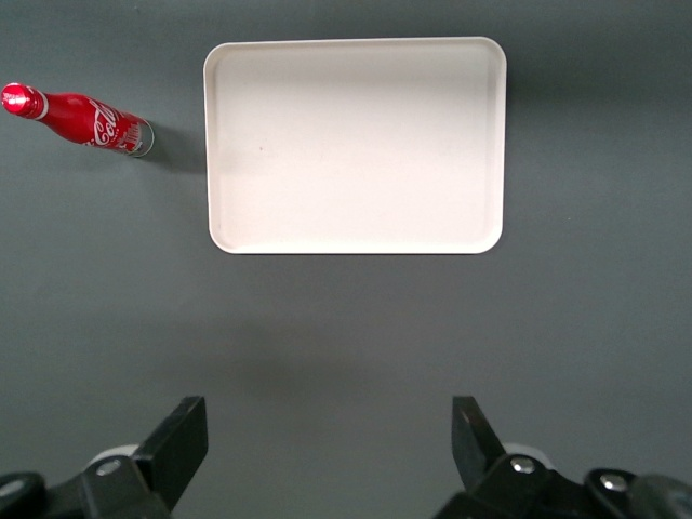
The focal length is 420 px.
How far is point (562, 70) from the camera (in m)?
0.513
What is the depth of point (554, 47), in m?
0.512
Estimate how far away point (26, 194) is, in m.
0.564
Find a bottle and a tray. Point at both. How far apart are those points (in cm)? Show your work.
Bottle: at (81, 119), depth ≈ 43.2 cm
Tray: at (355, 147), depth ≈ 53.5 cm
Difference in the image plane ≈ 28.8 cm
Depth difference = 53.5 − 43.2 = 10.3 cm
Distance = √(difference in the image plane² + depth difference²) = √(28.8² + 10.3²) = 30.6 cm
